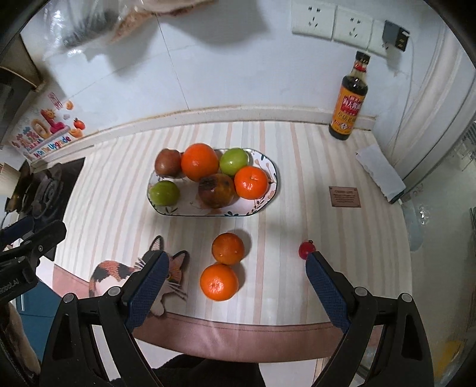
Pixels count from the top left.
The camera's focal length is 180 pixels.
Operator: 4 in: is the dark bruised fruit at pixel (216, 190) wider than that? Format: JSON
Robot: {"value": false}
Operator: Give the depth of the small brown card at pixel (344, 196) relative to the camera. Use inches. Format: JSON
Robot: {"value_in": 13.5}
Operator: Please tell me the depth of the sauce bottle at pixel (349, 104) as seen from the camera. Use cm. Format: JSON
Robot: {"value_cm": 31.0}
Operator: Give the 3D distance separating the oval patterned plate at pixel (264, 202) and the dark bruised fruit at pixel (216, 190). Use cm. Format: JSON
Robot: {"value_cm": 8.9}
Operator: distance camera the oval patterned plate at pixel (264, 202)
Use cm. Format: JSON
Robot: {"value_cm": 32.6}
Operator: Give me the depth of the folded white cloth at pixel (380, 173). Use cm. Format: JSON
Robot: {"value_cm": 34.2}
